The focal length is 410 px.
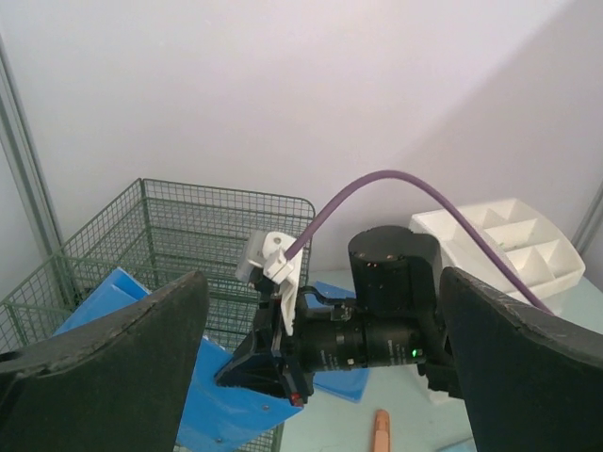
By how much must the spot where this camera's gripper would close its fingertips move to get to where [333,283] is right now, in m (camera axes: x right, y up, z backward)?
(0.062, -0.107, -0.727)

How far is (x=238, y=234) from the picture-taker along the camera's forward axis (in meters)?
0.803

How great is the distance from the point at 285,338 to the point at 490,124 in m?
0.663

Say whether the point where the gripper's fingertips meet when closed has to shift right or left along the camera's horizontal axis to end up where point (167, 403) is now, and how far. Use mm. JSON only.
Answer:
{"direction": "left", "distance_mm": 45}

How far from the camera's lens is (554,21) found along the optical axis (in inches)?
27.00

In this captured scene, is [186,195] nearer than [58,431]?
No

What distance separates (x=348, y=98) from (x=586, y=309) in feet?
2.280

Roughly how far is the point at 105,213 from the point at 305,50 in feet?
1.475

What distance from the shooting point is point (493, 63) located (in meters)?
0.712

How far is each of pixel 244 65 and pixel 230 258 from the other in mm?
367

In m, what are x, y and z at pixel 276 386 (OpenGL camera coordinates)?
(-0.023, -0.150, -0.379)

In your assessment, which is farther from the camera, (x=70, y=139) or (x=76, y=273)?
(x=76, y=273)

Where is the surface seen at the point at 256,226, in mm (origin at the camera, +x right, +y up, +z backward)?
(-86, -1, -801)

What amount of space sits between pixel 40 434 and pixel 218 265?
30.12 inches

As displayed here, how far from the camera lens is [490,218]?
2.193 ft

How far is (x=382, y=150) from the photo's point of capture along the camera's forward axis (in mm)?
774

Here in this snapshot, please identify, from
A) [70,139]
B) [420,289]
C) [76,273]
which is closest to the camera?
[420,289]

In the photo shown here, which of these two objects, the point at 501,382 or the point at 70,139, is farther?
the point at 70,139

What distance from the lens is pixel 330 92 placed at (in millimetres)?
696

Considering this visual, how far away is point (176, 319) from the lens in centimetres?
12.0

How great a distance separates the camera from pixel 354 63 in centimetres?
67.5

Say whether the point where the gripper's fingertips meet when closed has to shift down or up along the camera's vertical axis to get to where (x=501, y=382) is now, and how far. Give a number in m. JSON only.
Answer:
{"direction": "down", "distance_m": 0.019}

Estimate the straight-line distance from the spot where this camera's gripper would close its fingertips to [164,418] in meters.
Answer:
0.068

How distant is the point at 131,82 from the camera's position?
641 millimetres

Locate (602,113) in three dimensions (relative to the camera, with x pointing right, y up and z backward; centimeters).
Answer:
(63.4, 23.8, -81.0)

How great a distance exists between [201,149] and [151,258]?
0.241 metres

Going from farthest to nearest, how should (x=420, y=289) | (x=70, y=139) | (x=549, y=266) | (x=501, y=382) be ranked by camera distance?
1. (x=70, y=139)
2. (x=549, y=266)
3. (x=420, y=289)
4. (x=501, y=382)
